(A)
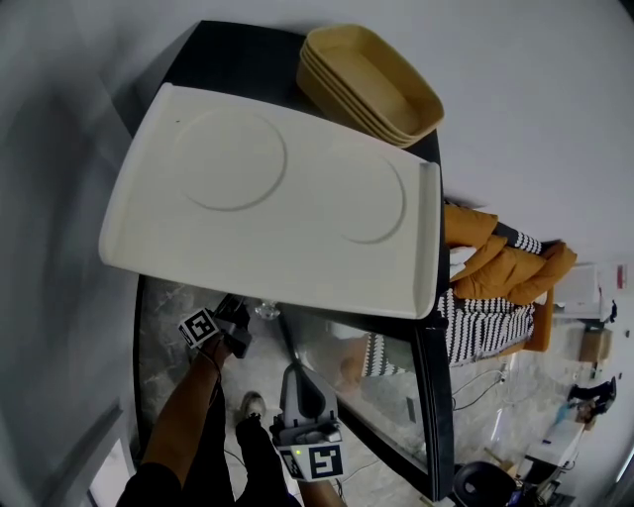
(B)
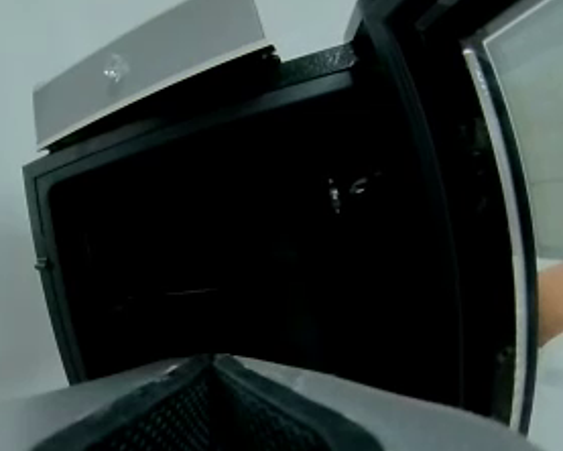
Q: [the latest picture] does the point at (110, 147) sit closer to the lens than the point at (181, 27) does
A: no
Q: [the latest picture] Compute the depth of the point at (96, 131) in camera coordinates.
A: 0.226 m
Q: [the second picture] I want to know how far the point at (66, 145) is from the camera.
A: 0.234 m
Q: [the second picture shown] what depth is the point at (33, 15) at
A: 0.532 m
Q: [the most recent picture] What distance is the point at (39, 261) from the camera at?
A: 0.247 m
